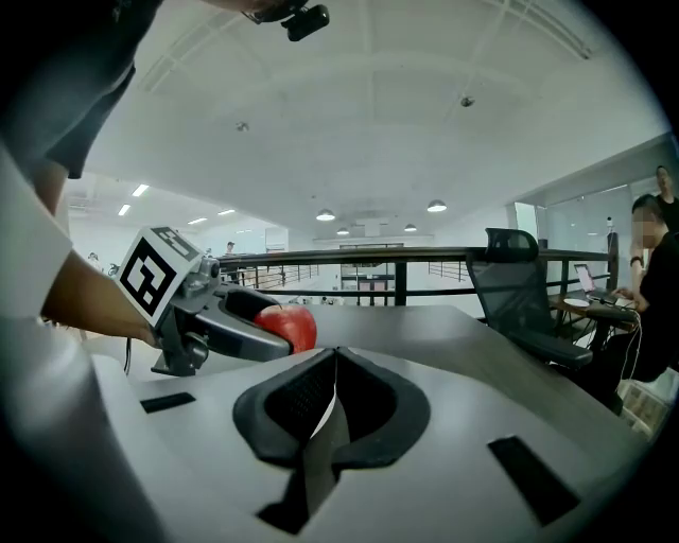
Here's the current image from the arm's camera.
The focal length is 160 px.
<question>The point at x=326, y=197: more than 2.5 m from the lens or not? Reply YES or NO.</question>
<answer>YES</answer>
<question>Say which is nearer to the lens: the point at x=260, y=157 or the point at x=472, y=219.</question>
<answer>the point at x=260, y=157</answer>
<question>Could you estimate how far the point at x=375, y=169 is from the camera (m)?</question>
<answer>3.62 m</answer>
<question>What distance separates the point at x=334, y=188 from the point at x=260, y=157 (m)?</question>
<answer>2.19 m</answer>
<question>How far is the point at x=326, y=197 to the point at x=280, y=349 (m)?</question>
<answer>5.30 m</answer>
<question>How far away does the point at x=393, y=157 sit from the point where this was shot (m)?</question>
<answer>3.17 m</answer>
